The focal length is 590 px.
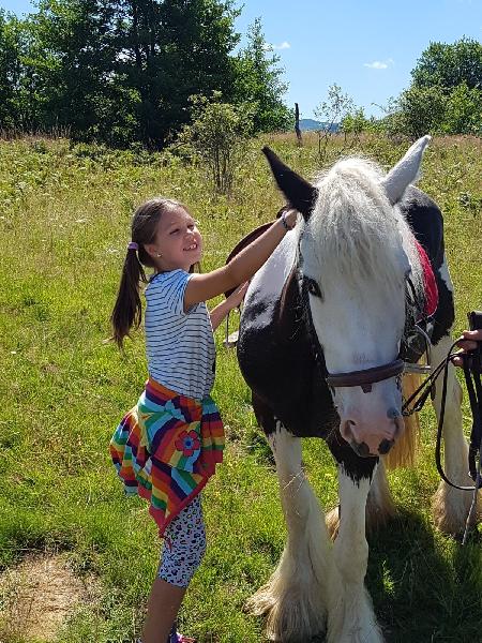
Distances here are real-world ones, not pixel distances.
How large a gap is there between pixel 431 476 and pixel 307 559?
129cm

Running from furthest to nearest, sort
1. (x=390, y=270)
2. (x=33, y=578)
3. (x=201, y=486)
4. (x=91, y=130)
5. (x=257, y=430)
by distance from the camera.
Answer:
1. (x=91, y=130)
2. (x=257, y=430)
3. (x=33, y=578)
4. (x=201, y=486)
5. (x=390, y=270)

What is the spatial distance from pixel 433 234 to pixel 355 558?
6.09 ft

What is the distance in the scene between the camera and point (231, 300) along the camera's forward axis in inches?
108

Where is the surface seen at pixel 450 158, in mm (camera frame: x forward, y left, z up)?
(15688, -5526, 4310)

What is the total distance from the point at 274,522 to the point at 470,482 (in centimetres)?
124

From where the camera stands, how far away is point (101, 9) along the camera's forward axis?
2556cm

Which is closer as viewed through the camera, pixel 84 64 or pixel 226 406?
pixel 226 406

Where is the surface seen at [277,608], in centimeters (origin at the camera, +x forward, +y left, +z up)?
(254, -16, -122)

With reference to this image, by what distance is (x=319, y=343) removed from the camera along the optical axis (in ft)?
5.95

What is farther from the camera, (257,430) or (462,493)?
(257,430)

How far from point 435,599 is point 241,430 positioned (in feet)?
5.69

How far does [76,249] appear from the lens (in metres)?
7.41

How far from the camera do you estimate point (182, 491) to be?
2.11m

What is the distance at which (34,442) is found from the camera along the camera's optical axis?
377 centimetres

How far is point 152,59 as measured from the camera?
2470 cm

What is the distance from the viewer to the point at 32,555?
9.59ft

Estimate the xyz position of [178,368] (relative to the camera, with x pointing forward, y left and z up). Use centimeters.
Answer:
(216, 23, -17)

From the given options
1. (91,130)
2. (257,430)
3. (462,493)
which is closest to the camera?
(462,493)

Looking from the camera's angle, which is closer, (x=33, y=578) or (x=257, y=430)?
(x=33, y=578)

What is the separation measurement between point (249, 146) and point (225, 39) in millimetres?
18235

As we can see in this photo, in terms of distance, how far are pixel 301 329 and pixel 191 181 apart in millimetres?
9244

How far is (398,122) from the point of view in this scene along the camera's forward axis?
52.7 feet
